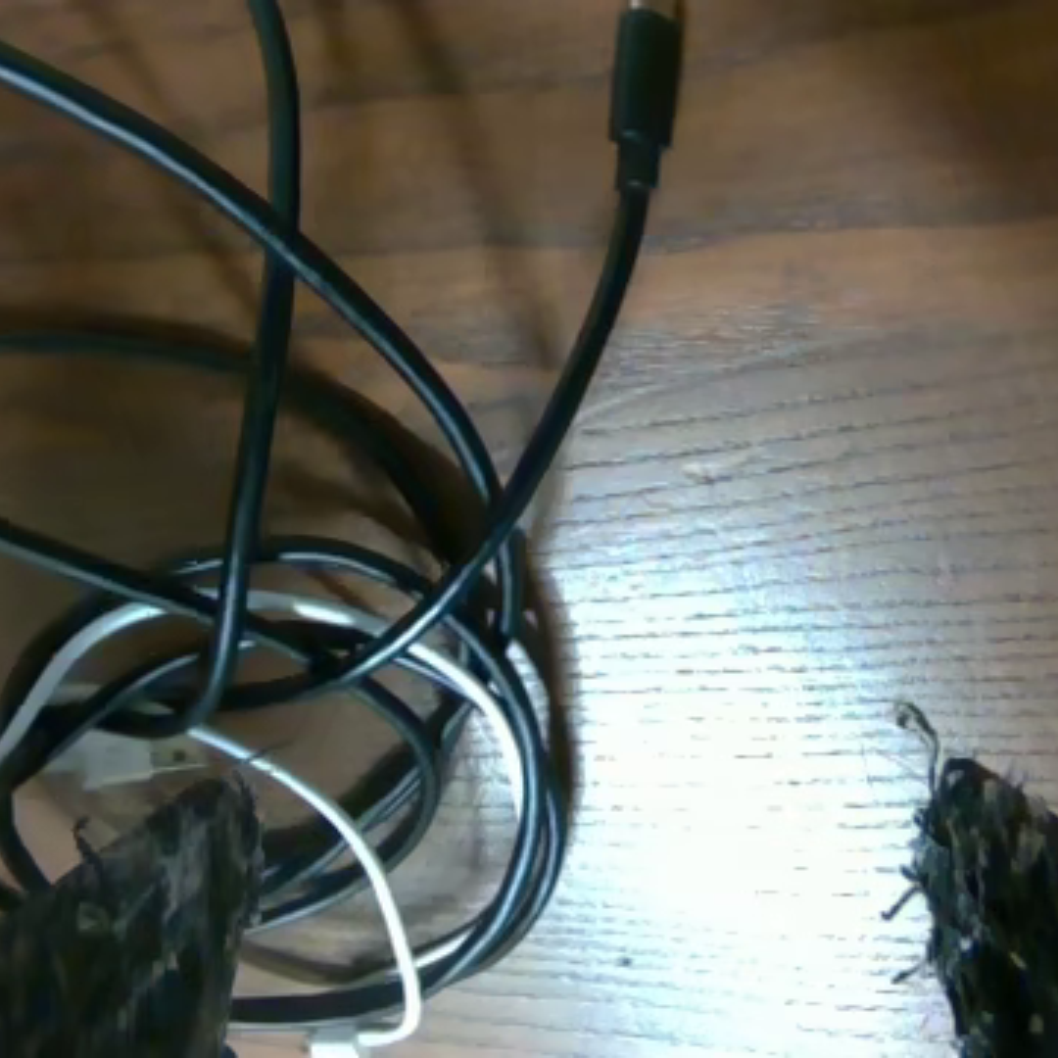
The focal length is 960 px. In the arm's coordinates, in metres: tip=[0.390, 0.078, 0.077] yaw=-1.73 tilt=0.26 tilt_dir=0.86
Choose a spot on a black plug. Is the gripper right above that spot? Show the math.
Black plug: at (648, 57)
Spot straight below the gripper: (671, 580)
Gap right in the image ≈ -0.006 m
Gap up in the image ≈ 0.087 m
Image right, in the arm's axes = (cos(yaw), sin(yaw)) = (cos(-1.73), sin(-1.73)) = (-0.159, -0.987)
Image up, in the arm's axes = (-sin(yaw), cos(yaw)) = (0.987, -0.159)
Move = gap right × image right + gap up × image up = -0.006 × (-0.159, -0.987) + 0.087 × (0.987, -0.159) = (0.087, -0.008) m
Goal = tip + move = (0.390, 0.078) + (0.087, -0.008) = (0.477, 0.070) m
Length of the move = √(0.087² + (-0.008)²) = 0.087 m
Lined up (within 0.02 m)? 0.087 ≥ 0.02, so no
